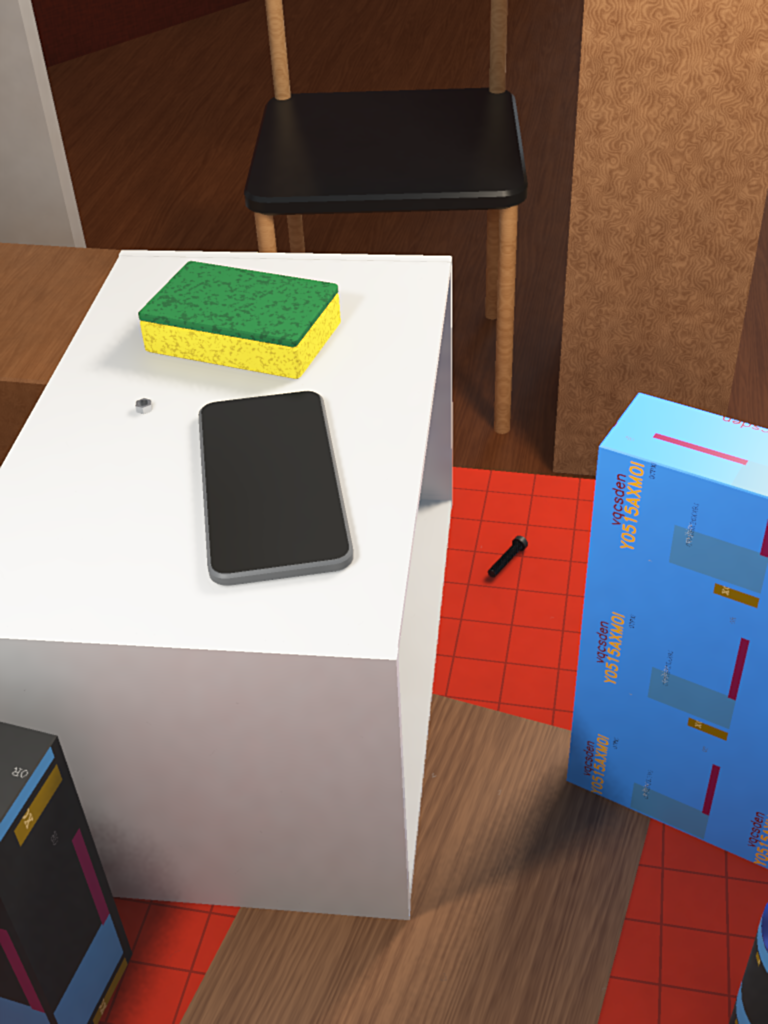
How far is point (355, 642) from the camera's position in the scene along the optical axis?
22.94 inches

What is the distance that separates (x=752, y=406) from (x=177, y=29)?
2.48 meters

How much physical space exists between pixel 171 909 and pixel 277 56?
1683 millimetres

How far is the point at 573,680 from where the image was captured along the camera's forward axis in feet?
2.83

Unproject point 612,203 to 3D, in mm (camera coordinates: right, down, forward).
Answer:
(322, -435, 1687)

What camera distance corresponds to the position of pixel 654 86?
1570 mm

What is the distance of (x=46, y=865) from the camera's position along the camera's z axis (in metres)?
0.59

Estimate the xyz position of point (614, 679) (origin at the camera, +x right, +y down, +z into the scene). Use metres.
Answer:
(0.137, 0.100, 0.712)

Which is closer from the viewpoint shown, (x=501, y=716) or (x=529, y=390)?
(x=501, y=716)

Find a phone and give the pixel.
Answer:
[271, 489]

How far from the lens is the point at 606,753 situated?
29.81 inches

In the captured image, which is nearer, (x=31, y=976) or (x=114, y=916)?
(x=31, y=976)

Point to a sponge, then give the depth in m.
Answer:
(241, 318), 0.756 m

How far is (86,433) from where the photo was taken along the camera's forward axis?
2.367ft

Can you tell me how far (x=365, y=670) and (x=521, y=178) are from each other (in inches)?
55.51

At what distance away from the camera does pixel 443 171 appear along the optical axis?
1.87 metres

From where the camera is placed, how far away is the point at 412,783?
0.79 meters

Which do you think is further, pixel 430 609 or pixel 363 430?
pixel 430 609

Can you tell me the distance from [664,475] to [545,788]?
0.28m
